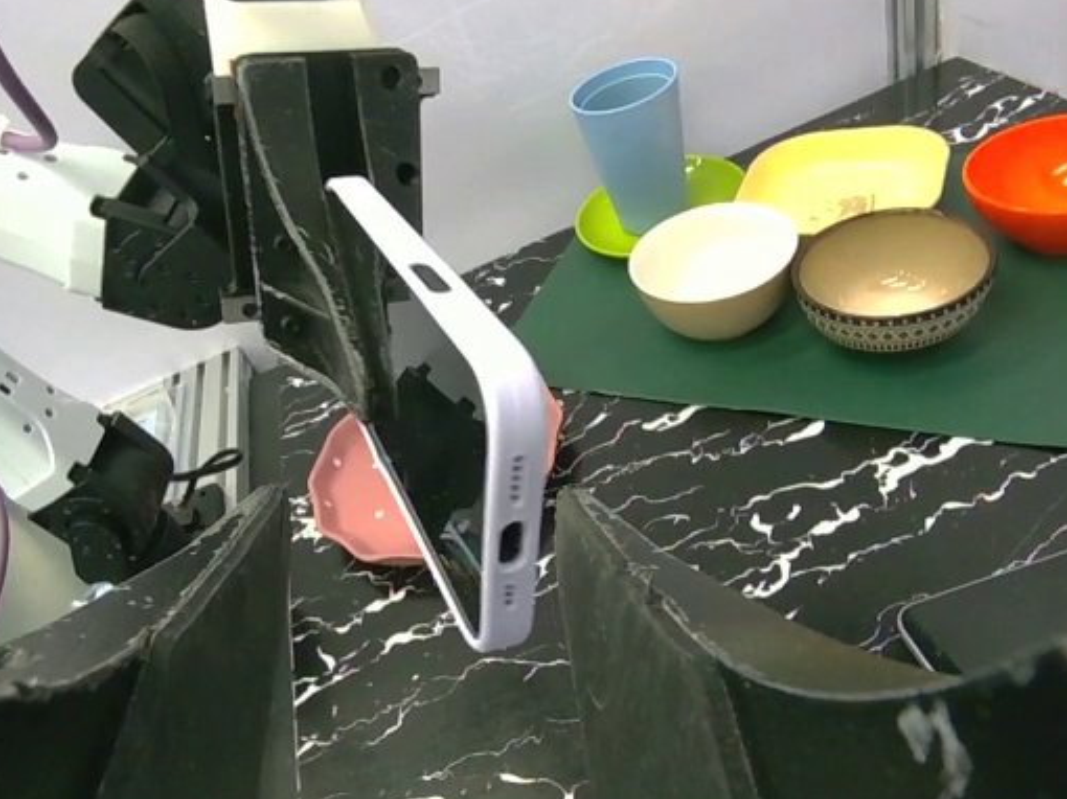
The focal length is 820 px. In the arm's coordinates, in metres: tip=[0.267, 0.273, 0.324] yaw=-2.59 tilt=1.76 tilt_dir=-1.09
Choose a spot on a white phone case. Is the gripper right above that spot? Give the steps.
White phone case: pixel (509, 377)
Spot straight below the gripper: (480, 614)
Error right in the image ≈ 0.021 m
Error up in the image ≈ 0.015 m
Image right, in the arm's axes = (cos(yaw), sin(yaw)) = (cos(-2.59), sin(-2.59)) = (-0.852, -0.524)
Image up, in the arm's axes = (-sin(yaw), cos(yaw)) = (0.524, -0.852)
Move = error right * image right + error up * image up = 0.021 * (-0.852, -0.524) + 0.015 * (0.524, -0.852) = (-0.010, -0.024) m
Goal = tip + move = (0.267, 0.273) + (-0.010, -0.024) = (0.257, 0.249) m
Length of the move = sqrt((-0.010)^2 + (-0.024)^2) = 0.026 m
Lined up (within 0.02 m)? 0.026 >= 0.02, so no
